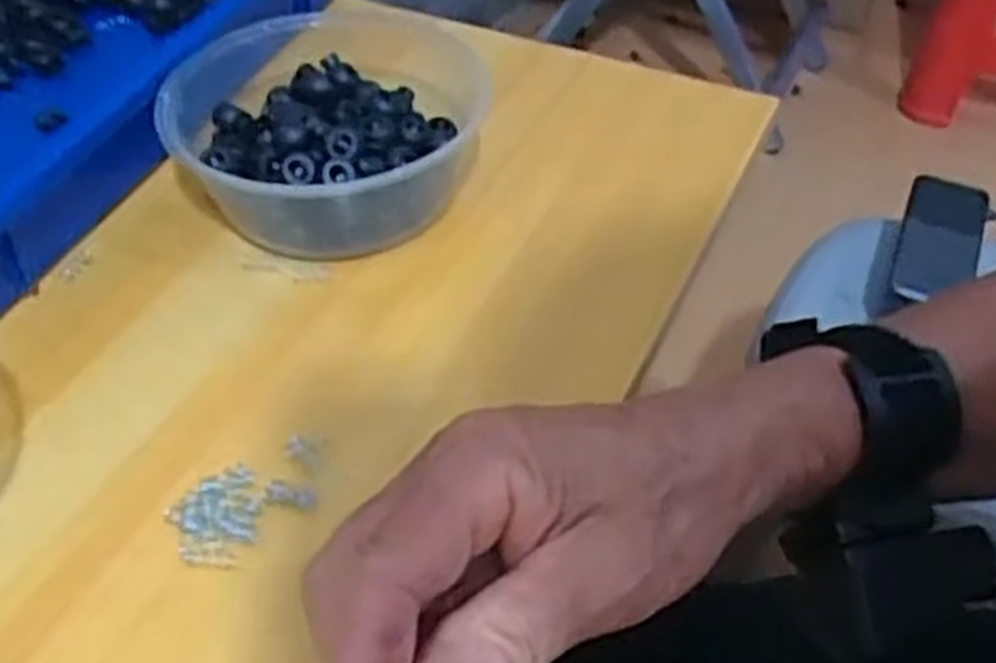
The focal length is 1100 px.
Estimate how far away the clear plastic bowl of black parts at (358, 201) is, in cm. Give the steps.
Edge pixels: (155, 109), (489, 109)
Physical span ≈ 16.0 cm
Span in pixels = 489 - 155 = 334 px
Depth = focal length × physical span / span in pixels = 1100 × 16.0 / 334 = 52.7 cm
